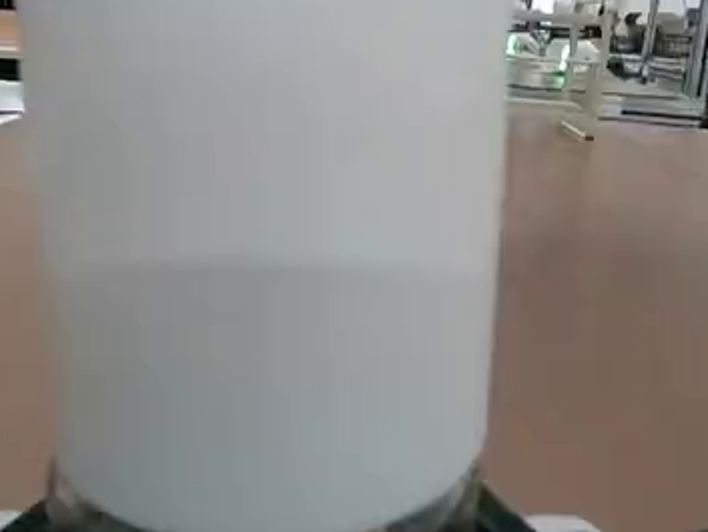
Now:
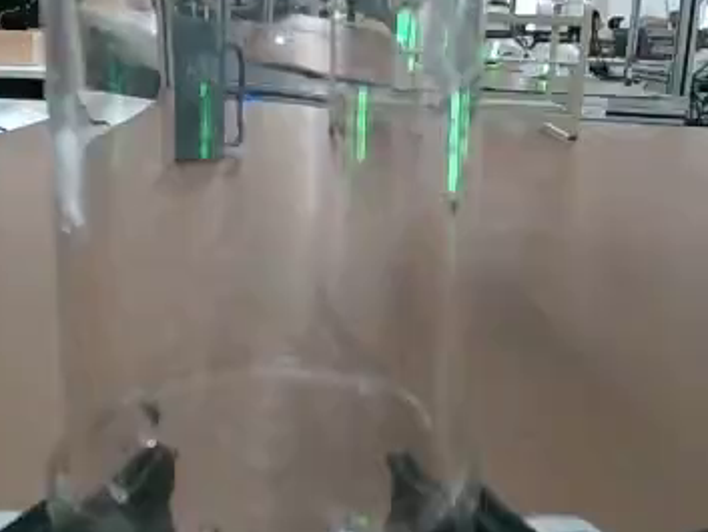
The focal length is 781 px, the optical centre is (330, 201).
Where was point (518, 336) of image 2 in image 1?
[539, 343]
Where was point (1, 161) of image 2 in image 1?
[19, 147]
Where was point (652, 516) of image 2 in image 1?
out of view
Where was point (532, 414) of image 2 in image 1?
[554, 425]
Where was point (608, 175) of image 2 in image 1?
[626, 178]
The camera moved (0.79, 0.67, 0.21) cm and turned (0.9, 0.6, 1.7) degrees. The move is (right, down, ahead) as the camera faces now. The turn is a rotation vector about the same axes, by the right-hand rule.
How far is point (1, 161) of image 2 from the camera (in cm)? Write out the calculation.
In image 1: (19, 147)
Lens distortion: small
With the camera's turn undone = (19, 147) rotated by (-0.9, -0.6, -1.7) degrees = (8, 169)
Parallax in y = 169 − 161 = 8 px, too small to triangulate
Estimated depth ≈ 73.0 cm
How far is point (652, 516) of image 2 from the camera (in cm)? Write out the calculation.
In image 1: out of view, so can't triangulate
Estimated depth ≈ 22.2 cm
